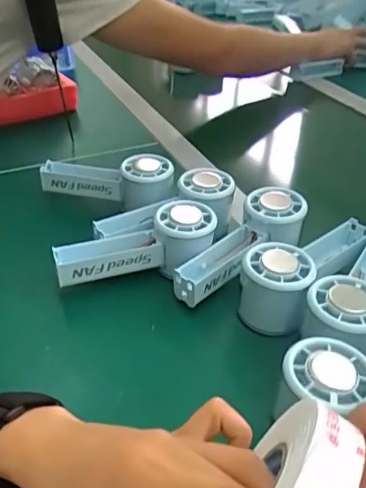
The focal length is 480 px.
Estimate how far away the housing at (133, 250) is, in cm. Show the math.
Edge pixels: (58, 283), (216, 219)
Actual size ≈ 15.9 cm
Size in the image = √((216 − 58)² + (283 − 219)²) = 170 px
Distance = focal length × actual size / size in the image = 480 × 15.9 / 170 = 44.9 cm
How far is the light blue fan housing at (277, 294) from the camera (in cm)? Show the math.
Edge pixels: (277, 242), (277, 336)
Actual size ≈ 7.9 cm
Size in the image = 336 − 242 = 94 px
Distance = focal length × actual size / size in the image = 480 × 7.9 / 94 = 40.3 cm
